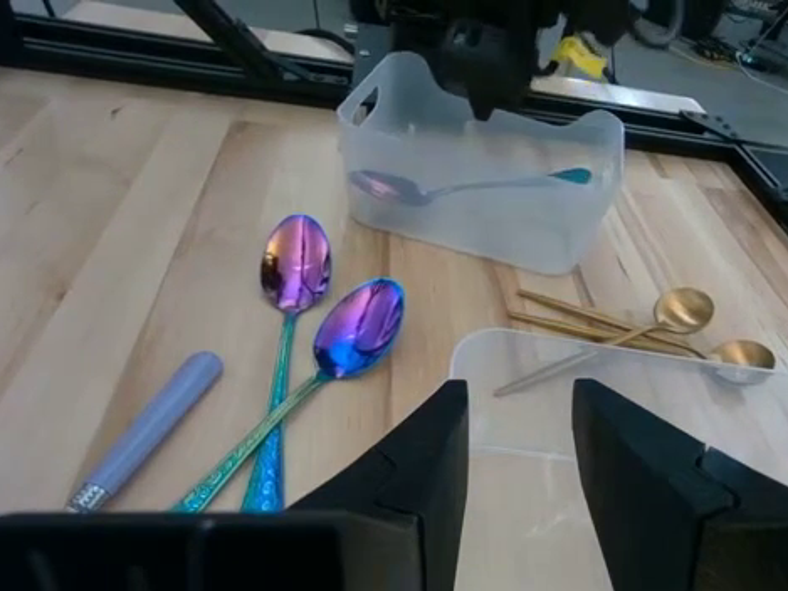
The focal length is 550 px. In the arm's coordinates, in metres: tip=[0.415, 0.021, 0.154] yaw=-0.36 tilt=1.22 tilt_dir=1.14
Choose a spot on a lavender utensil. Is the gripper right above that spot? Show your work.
Lavender utensil: at (155, 427)
Spot straight below the gripper: below the image
Offset right in the image ≈ -0.134 m
Offset up in the image ≈ 0.084 m
Image right, in the arm's axes = (cos(yaw), sin(yaw)) = (cos(-0.36), sin(-0.36)) = (0.936, -0.352)
Image up, in the arm's axes = (-sin(yaw), cos(yaw)) = (0.352, 0.936)
Move = offset right × image right + offset up × image up = -0.134 × (0.936, -0.352) + 0.084 × (0.352, 0.936) = (-0.096, 0.126) m
Target = tip + move = (0.415, 0.021) + (-0.096, 0.126) = (0.319, 0.147) m
Distance to move = √((-0.096)² + 0.126²) = 0.158 m
Lined up (within 0.02 m)? 0.158 ≥ 0.02, so no
